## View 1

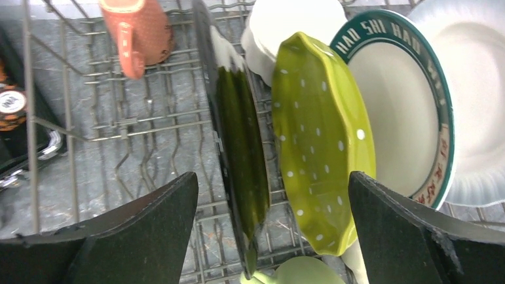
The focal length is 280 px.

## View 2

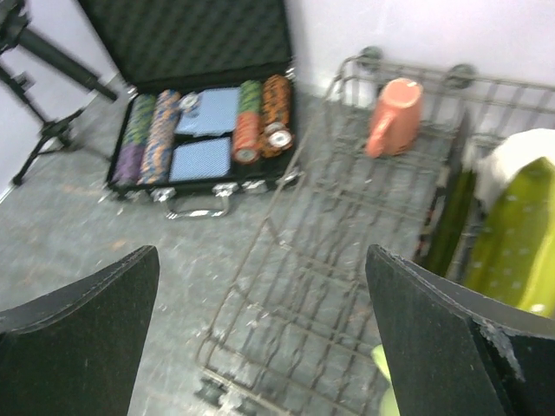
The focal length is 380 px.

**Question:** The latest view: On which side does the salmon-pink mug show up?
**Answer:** right

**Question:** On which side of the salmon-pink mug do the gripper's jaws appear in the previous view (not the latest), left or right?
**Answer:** right

